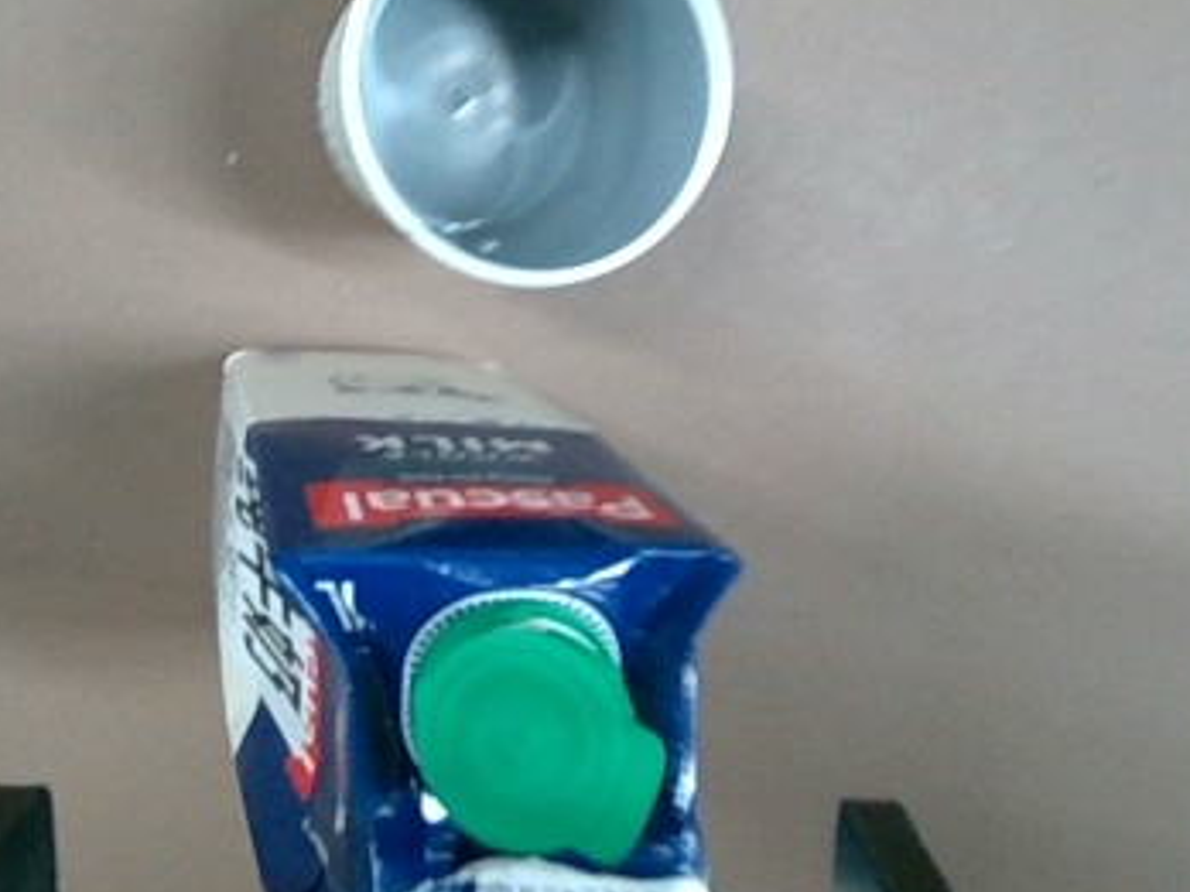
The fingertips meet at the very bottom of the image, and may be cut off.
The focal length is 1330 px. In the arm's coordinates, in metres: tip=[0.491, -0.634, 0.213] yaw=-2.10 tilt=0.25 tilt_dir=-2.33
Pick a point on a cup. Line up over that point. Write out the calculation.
Cup: pixel (531, 49)
Spot straight below the gripper: (432, 828)
Gap right in the image ≈ 0.066 m
Gap up in the image ≈ 0.119 m
Image right, in the arm's axes = (cos(yaw), sin(yaw)) = (cos(-2.10), sin(-2.10)) = (-0.505, -0.863)
Image up, in the arm's axes = (-sin(yaw), cos(yaw)) = (0.863, -0.505)
Move = gap right · image right + gap up · image up = 0.066 · (-0.505, -0.863) + 0.119 · (0.863, -0.505) = (0.069, -0.117) m
Target = tip + move = (0.491, -0.634) + (0.069, -0.117) = (0.560, -0.751) m
Distance to move = √(0.069² + (-0.117)²) = 0.136 m
Lined up to begin with (within 0.02 m)? 0.136 ≥ 0.02, so no
